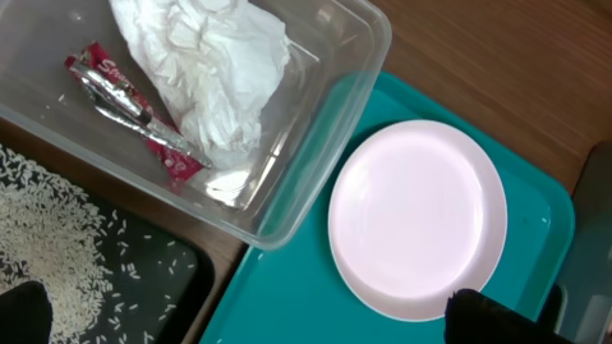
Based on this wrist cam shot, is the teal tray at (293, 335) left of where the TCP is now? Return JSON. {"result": false}
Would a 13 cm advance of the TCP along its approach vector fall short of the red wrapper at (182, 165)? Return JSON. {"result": true}
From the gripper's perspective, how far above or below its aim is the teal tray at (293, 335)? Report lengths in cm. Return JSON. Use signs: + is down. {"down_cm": 23.9}
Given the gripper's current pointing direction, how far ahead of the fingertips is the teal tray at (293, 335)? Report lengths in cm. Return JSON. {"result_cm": 19.8}
